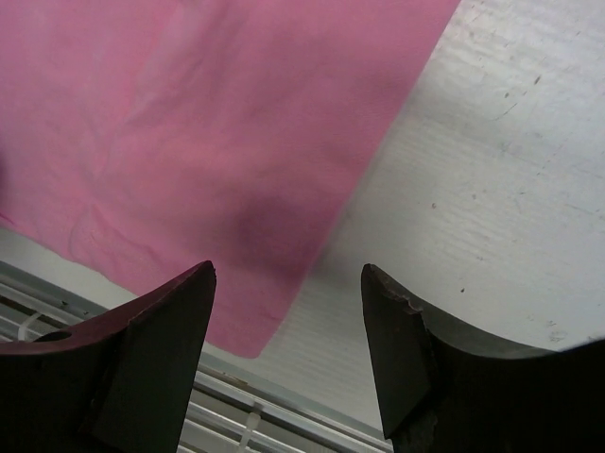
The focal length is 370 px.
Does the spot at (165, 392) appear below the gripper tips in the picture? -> yes
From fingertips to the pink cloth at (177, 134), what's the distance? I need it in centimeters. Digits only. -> 8.2
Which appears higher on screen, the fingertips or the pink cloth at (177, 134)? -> the pink cloth at (177, 134)
